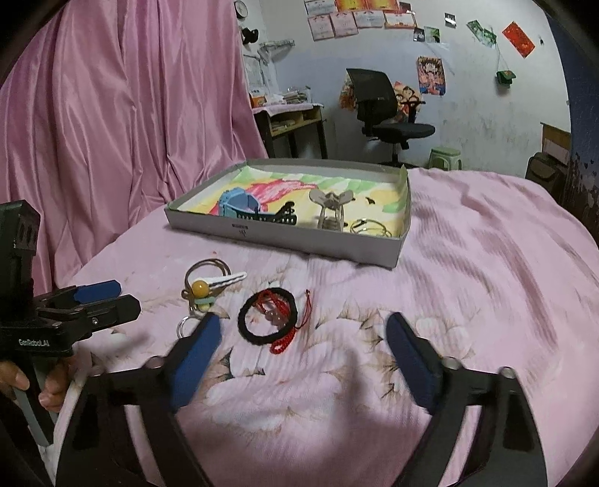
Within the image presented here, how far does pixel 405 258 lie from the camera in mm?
224

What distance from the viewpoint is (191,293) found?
20.4cm

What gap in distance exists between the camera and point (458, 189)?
339 mm

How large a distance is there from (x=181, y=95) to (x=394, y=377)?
46.75 inches

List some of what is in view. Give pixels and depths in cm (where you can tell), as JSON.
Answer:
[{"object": "pink curtain", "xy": [112, 112]}, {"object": "desk", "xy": [292, 124], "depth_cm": 129.2}, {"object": "blue clip", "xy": [240, 204], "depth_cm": 31.0}, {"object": "red string", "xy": [283, 308]}, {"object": "office chair", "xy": [386, 112], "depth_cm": 146.6}, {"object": "grey shallow box", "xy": [262, 234], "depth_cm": 25.6}]

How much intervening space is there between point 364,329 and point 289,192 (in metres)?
0.284

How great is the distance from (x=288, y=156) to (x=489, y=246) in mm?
2101

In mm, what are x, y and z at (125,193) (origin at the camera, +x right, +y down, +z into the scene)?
(-495, -167, 493)

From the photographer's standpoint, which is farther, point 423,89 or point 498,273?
point 423,89

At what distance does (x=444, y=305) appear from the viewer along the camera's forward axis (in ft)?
0.529

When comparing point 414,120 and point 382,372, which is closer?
point 382,372

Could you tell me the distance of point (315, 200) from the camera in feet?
0.808

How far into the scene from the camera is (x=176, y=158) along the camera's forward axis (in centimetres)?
80.2

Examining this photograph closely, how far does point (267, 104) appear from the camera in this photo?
1.341m

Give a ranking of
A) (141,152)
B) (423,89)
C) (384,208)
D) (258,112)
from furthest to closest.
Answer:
(423,89) → (258,112) → (141,152) → (384,208)

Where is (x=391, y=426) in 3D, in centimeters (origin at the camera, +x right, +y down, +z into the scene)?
(5.0, 9.7, 9.4)

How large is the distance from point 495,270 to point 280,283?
0.722 feet

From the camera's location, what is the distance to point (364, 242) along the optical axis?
0.213 meters
